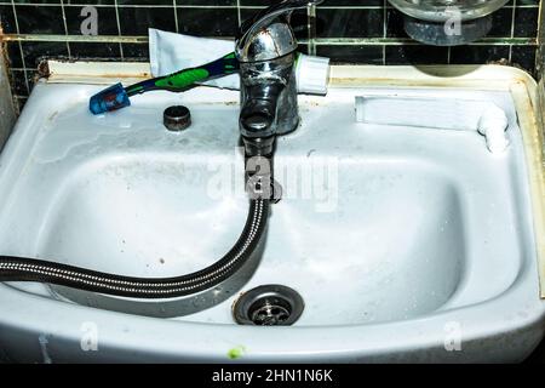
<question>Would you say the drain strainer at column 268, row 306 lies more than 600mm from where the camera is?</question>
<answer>Yep.</answer>
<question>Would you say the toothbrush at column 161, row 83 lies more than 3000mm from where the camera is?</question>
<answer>Nope.</answer>
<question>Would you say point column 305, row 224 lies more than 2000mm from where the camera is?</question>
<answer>Nope.</answer>
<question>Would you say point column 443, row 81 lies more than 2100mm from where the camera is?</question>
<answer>Nope.</answer>
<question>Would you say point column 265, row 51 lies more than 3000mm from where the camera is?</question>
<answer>Nope.</answer>
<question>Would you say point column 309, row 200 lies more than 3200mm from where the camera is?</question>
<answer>Nope.</answer>
